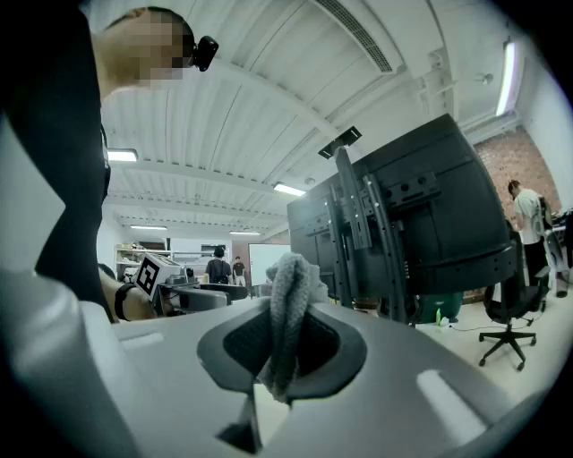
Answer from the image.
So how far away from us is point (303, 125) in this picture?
The depth is 1.55 metres.

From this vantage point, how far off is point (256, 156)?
2.04 metres.

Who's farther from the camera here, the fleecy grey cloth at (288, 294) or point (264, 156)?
Point (264, 156) sits farther back.

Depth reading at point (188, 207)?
Point (188, 207) sits about 3.19 metres away.

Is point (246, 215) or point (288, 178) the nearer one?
Pretty sure it's point (288, 178).

